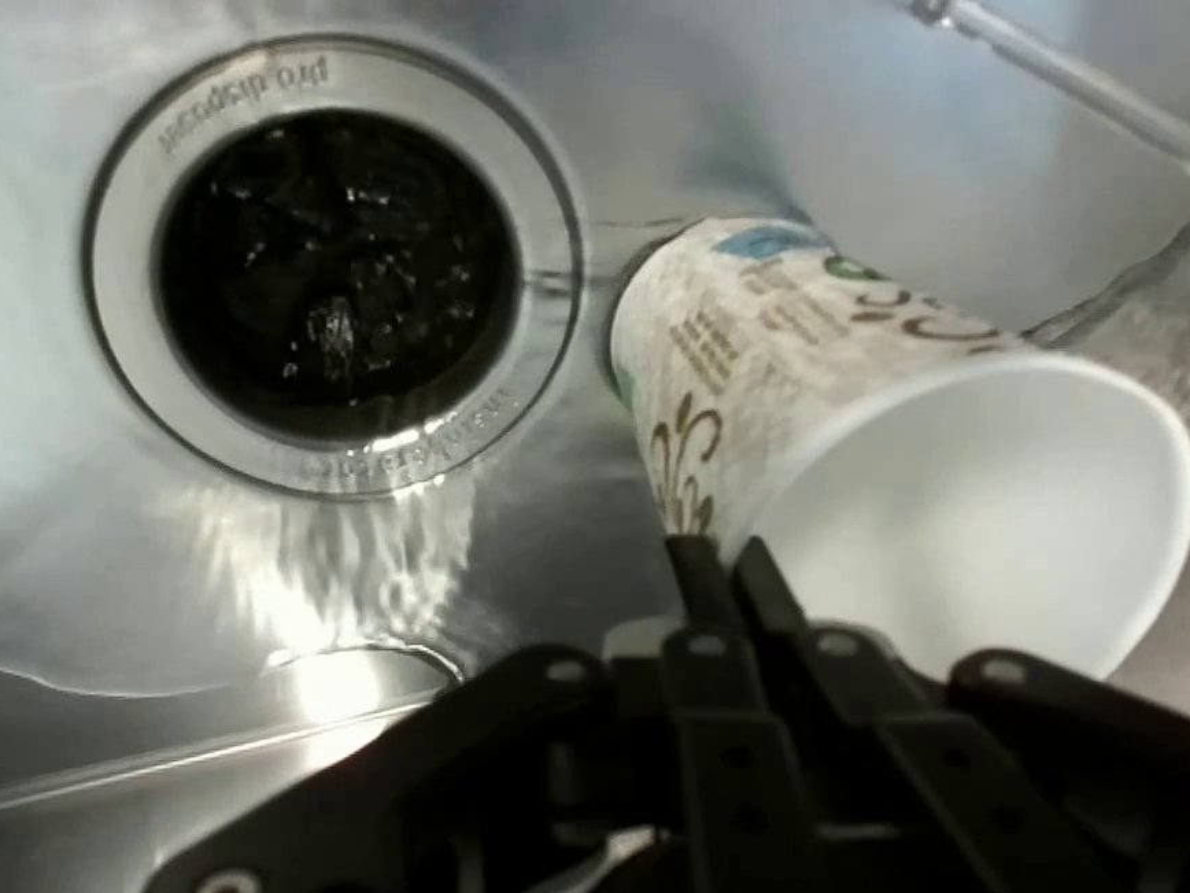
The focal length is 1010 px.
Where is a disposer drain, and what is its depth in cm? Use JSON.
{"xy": [337, 276], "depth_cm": 25.7}
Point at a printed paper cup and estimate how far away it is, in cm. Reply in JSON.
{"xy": [821, 358], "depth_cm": 16.1}
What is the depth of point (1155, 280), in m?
0.28
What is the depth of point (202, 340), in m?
0.26
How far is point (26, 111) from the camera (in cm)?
21.3
